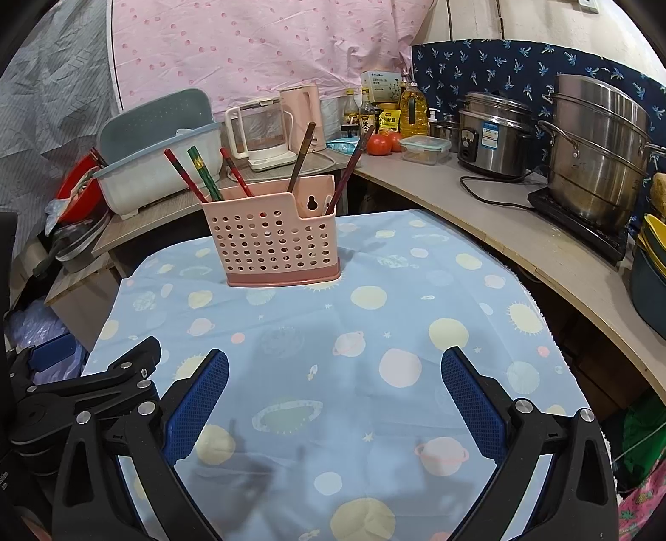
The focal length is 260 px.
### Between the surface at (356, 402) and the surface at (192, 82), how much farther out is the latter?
0.405 m behind.

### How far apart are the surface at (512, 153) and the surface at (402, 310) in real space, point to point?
It's about 0.638 m.

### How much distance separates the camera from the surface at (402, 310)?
0.336 m or so.

